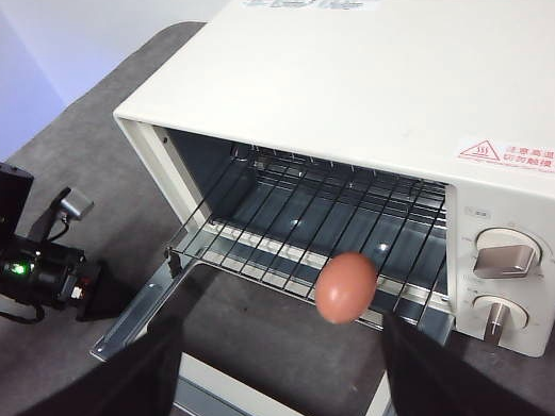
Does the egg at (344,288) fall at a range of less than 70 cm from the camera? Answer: yes
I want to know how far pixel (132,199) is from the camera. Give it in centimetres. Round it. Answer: Estimated at 66 cm.
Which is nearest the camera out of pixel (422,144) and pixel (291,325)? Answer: Going with pixel (422,144).
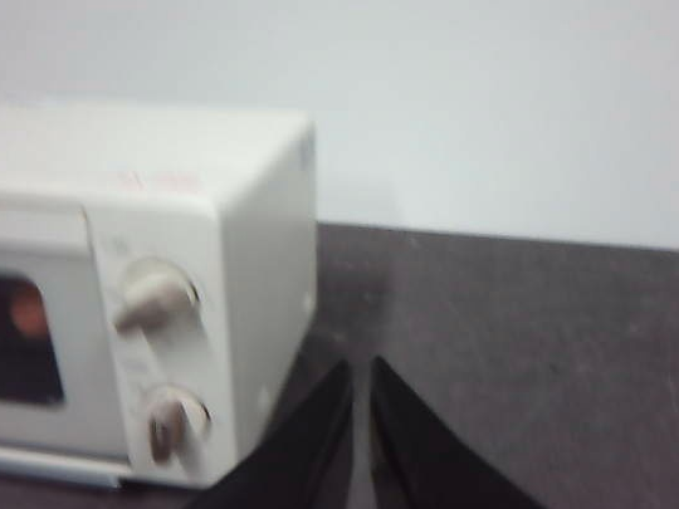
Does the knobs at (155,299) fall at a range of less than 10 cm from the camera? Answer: no
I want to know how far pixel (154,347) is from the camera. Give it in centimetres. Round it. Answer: Estimated at 29 cm.
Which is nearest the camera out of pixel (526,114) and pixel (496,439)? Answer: Going with pixel (496,439).
